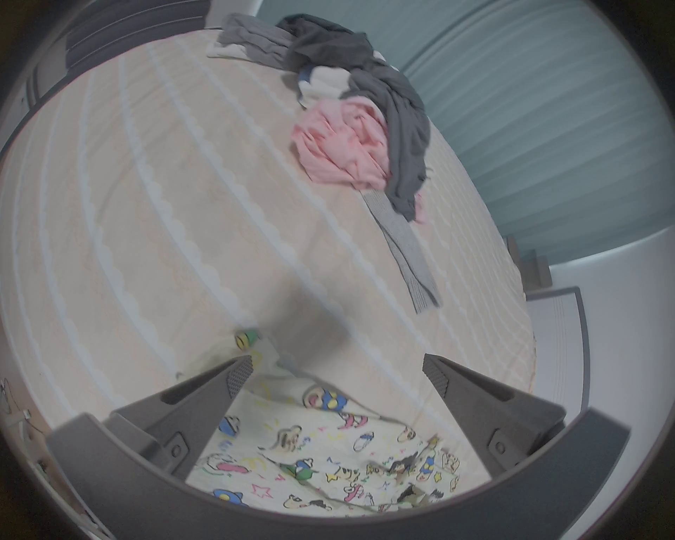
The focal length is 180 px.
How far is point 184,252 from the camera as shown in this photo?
14.1cm

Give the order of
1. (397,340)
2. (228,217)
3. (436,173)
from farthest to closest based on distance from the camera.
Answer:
(436,173), (397,340), (228,217)

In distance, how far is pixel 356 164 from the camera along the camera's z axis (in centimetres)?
23.1

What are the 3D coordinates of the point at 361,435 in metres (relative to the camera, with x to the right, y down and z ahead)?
(0.031, 0.207, 0.177)

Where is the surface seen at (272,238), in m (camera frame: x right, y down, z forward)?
(-0.070, -0.034, 0.191)

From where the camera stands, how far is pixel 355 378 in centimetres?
20.3

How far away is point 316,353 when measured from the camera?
7.38 inches

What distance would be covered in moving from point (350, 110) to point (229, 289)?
0.871ft

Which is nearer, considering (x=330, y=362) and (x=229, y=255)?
(x=229, y=255)

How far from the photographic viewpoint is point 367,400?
0.668 ft

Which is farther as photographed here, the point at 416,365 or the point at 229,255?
the point at 416,365

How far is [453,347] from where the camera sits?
326 millimetres

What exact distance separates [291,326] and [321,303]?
4.2cm

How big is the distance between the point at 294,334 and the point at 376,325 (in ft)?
0.37

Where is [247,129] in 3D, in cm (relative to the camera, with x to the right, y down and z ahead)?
(-12.4, -19.6, 19.9)

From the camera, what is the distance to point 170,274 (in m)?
0.13

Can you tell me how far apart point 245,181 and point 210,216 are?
0.06m

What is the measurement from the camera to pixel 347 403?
0.17 meters

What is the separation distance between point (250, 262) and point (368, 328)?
0.533 ft

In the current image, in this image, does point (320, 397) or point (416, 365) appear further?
point (416, 365)

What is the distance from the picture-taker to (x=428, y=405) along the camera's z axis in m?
0.26

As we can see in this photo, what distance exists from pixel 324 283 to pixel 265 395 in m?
0.13

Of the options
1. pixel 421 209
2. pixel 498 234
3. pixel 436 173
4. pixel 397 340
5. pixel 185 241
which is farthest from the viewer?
pixel 498 234
